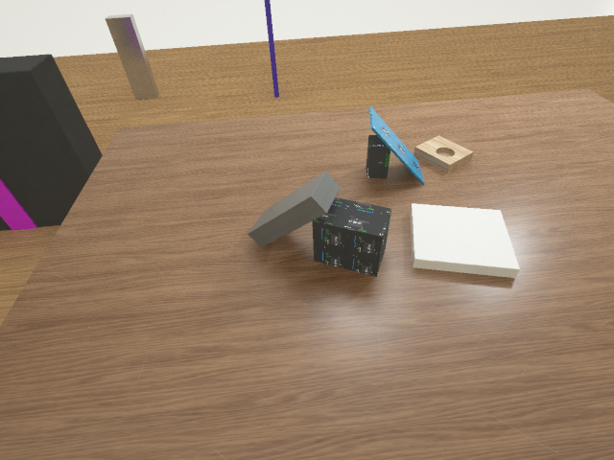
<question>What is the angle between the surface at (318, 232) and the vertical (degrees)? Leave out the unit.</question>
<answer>0</answer>
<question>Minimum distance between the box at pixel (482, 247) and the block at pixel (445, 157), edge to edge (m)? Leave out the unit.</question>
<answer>0.14</answer>
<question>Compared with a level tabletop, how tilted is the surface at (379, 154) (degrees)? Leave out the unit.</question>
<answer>90</answer>
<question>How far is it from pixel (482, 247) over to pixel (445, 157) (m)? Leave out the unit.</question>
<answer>0.28</answer>
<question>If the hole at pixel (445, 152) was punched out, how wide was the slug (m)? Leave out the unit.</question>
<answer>0.04</answer>
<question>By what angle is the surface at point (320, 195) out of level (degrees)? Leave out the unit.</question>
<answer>47</answer>
